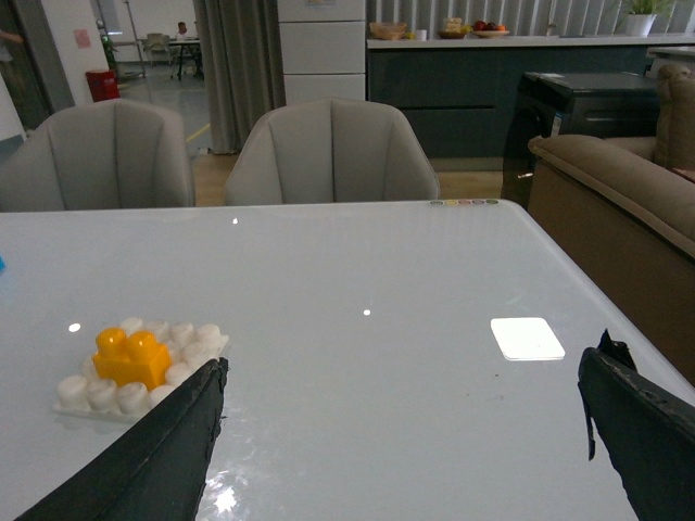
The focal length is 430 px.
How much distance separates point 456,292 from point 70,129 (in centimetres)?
98.2

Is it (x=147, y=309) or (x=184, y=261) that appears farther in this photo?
(x=184, y=261)

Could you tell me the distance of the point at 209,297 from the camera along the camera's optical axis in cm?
60.6

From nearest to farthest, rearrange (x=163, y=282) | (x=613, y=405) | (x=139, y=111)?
(x=613, y=405) < (x=163, y=282) < (x=139, y=111)

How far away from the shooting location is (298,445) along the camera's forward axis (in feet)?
1.28

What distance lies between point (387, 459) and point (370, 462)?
0.01 m

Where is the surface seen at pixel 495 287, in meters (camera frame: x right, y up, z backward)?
(0.210, -0.031, -0.615)

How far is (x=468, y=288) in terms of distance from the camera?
614 mm

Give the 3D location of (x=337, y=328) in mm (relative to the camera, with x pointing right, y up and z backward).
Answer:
(-14, -78, -541)

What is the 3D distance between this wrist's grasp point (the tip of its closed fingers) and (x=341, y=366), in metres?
0.39

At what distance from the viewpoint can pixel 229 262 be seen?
695 mm

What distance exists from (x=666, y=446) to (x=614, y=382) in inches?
0.57

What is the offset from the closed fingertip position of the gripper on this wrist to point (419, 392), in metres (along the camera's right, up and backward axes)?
(0.065, -0.108, -0.344)

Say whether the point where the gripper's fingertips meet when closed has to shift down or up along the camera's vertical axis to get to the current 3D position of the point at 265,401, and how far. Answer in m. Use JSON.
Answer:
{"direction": "down", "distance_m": 0.114}

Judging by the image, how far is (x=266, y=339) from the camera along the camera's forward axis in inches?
20.57

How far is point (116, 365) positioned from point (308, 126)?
727 mm

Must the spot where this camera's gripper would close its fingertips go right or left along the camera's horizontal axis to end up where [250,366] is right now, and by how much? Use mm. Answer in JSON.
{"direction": "left", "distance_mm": 117}

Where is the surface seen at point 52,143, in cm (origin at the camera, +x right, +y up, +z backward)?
(-71.1, 29.3, -103.0)

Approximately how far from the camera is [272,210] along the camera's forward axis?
2.872 feet

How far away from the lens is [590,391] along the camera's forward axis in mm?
96

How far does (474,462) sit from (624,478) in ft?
1.05

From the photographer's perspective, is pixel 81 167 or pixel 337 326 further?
pixel 81 167

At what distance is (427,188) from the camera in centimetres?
94.3

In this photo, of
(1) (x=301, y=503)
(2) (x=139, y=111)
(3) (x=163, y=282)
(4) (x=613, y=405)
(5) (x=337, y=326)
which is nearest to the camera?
(4) (x=613, y=405)

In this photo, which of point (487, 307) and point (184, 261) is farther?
point (184, 261)

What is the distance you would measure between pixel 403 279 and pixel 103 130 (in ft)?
2.73

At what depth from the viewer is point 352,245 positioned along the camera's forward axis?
737 millimetres
